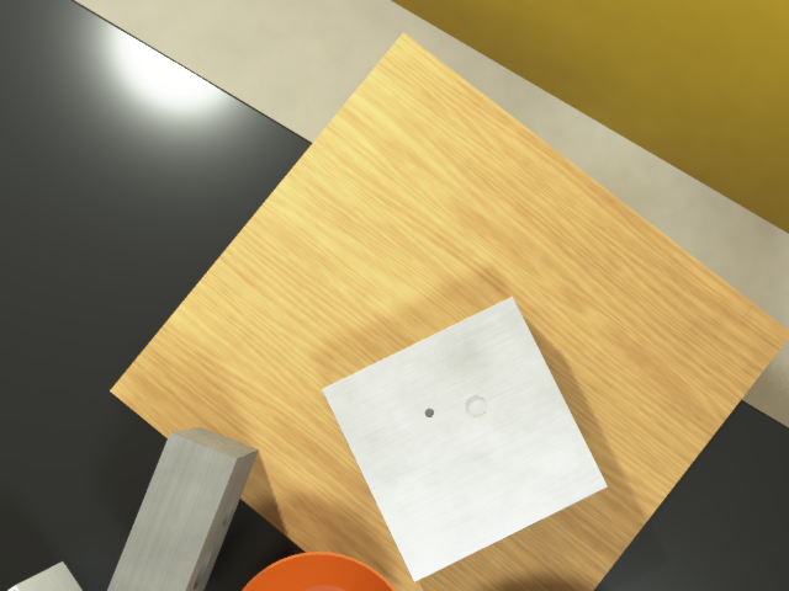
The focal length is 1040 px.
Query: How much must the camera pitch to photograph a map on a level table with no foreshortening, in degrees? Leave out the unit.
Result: 5
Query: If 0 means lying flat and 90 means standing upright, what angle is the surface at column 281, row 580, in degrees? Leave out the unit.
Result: 56
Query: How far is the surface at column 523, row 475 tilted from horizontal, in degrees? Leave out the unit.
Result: 0
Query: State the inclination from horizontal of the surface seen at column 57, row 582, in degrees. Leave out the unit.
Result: 90
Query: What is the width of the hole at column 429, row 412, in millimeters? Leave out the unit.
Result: 7
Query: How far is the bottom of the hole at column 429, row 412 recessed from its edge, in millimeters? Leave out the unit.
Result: 9
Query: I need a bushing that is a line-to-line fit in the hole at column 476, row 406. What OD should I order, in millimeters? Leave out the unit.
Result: 18
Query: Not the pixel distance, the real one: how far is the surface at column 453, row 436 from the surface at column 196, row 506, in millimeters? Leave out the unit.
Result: 211
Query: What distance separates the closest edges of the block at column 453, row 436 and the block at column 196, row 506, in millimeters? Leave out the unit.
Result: 75
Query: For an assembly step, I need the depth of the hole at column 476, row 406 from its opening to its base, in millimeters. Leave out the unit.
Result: 3
